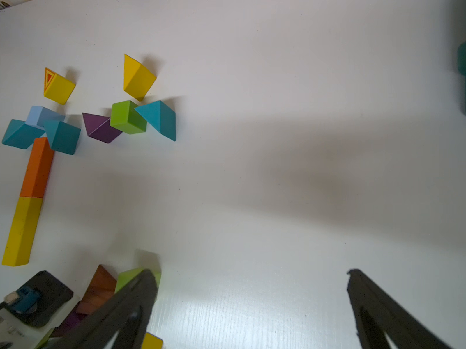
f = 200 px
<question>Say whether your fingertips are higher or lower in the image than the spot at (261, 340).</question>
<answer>The fingertips are higher in the image.</answer>
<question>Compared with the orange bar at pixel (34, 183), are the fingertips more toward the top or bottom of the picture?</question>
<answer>The fingertips are nearer the bottom of the picture than the orange bar at pixel (34, 183).</answer>
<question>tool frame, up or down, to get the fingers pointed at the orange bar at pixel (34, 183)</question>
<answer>In the tool frame, pointing straight at the orange bar at pixel (34, 183) requires the gripper to move down.</answer>
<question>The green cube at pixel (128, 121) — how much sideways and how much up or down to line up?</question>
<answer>The sideways and vertical offset from the gripper's axis to the green cube at pixel (128, 121) is 15.1cm to the left and 3.1cm up.</answer>
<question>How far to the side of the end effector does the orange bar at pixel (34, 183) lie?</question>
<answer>Seen from the wrist camera, the orange bar at pixel (34, 183) is offset from the fingertips by 31.9cm to the left.</answer>
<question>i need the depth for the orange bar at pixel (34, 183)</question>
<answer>The camera is separated from the orange bar at pixel (34, 183) by 29.4cm.</answer>
